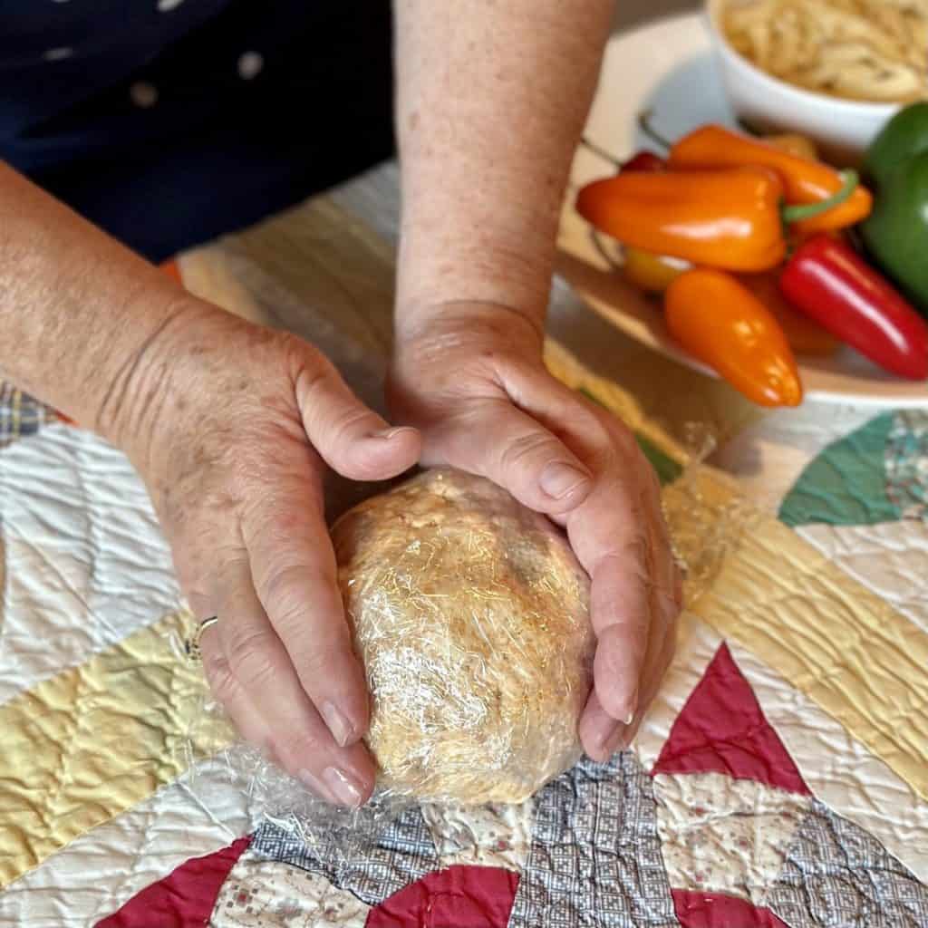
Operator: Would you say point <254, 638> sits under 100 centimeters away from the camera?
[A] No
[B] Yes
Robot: B
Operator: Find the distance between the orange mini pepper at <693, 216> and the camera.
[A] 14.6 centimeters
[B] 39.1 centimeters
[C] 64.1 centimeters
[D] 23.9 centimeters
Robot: C
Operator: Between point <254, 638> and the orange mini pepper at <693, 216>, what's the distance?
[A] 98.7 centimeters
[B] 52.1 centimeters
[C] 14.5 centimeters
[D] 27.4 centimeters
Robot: D
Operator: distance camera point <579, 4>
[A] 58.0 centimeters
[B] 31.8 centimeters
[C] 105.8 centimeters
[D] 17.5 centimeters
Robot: A
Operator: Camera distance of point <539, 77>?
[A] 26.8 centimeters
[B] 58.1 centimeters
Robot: B
